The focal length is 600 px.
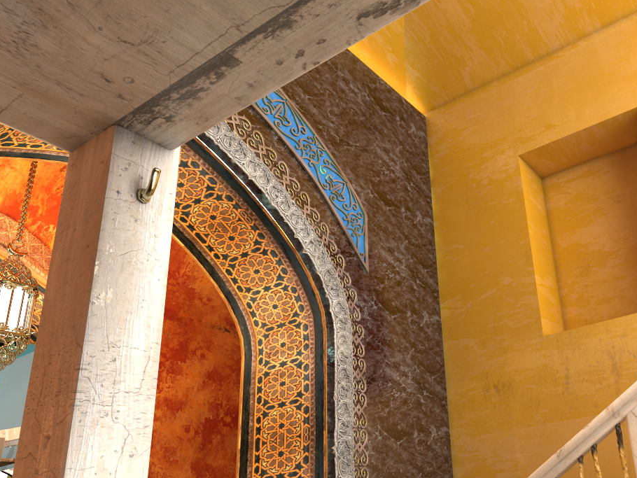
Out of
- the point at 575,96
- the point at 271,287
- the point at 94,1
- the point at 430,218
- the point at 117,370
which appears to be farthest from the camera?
the point at 430,218

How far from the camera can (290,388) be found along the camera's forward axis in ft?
18.7

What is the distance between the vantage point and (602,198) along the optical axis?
6976 mm

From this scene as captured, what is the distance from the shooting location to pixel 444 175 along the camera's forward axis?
314 inches

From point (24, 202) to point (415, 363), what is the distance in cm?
419

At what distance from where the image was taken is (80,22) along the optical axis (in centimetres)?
167

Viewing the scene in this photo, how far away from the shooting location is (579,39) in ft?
23.4

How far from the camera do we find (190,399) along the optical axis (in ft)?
27.0

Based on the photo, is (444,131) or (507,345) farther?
(444,131)

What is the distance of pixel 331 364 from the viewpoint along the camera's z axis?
553 cm

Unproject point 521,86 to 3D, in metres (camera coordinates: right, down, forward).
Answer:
(2.56, -2.00, 7.55)

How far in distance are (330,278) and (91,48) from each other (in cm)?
418

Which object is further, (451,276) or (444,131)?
(444,131)

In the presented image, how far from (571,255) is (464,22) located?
3.18 m

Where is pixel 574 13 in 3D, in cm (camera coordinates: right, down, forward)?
(298, -273, 690)

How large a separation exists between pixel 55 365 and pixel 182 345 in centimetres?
682

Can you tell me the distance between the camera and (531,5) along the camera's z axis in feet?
22.8

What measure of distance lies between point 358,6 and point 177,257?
23.8 ft

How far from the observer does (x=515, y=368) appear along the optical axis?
6.29m

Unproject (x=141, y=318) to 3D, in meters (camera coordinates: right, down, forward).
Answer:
(-0.48, 0.23, 1.85)

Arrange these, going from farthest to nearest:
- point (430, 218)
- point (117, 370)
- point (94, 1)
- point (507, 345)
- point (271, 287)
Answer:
point (430, 218)
point (507, 345)
point (271, 287)
point (117, 370)
point (94, 1)

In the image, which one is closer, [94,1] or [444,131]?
[94,1]

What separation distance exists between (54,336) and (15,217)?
6006 millimetres
